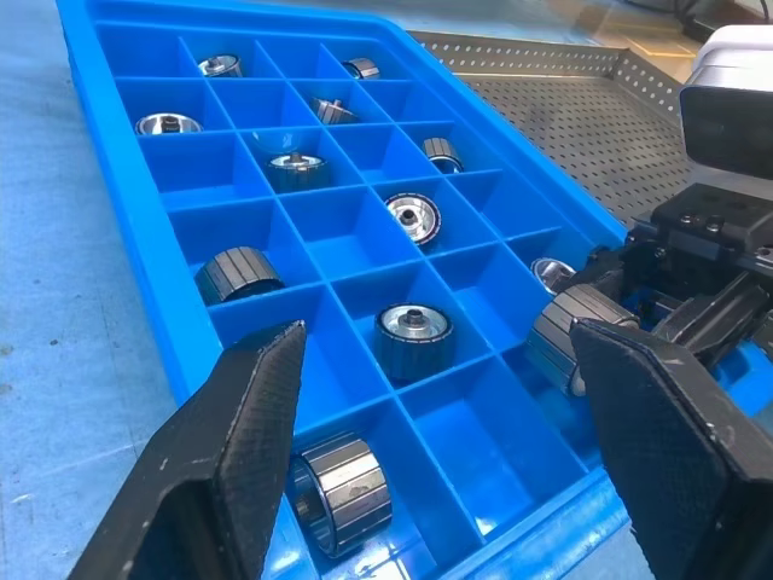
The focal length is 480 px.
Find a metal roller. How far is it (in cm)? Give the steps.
Pixel: (339, 489)
Opposite edges: (316, 446), (363, 541)
Span in the image = √((363 − 316)² + (541 − 446)²) = 106 px
Physical span ≈ 3.4 cm
Depth = focal length × physical span ÷ span in the image = 480 × 3.4 ÷ 106 = 15.4 cm
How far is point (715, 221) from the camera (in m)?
0.182
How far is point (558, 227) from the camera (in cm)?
27.5
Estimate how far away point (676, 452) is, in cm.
6.7
